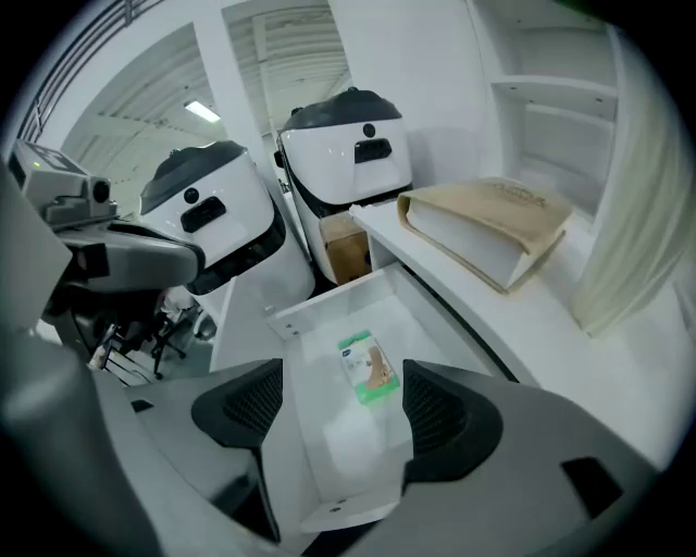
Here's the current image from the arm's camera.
Looking at this photo, what's the depth of the surface at (247, 336) in inches? No need to be exact. Leave out the unit.
Answer:
9
Between the surface at (349, 246) and the surface at (485, 181), what's the distance in inches? No need to be exact. Leave out the unit.
Answer:
13
What's the length of the vector from the surface at (338, 344) to the surface at (372, 327) in inches? No need to be exact. Leave out the unit.
Answer:
3
Would the surface at (338, 344) be more than 30 in from the camera in this shot?
Answer:
no
Is the surface at (349, 246) or the surface at (485, 181) the nearer one?
Answer:
surface at (485, 181)
Can you measure the surface at (247, 336) to the surface at (342, 193) in inches? No need to be exact. Leave out the unit.
Answer:
22
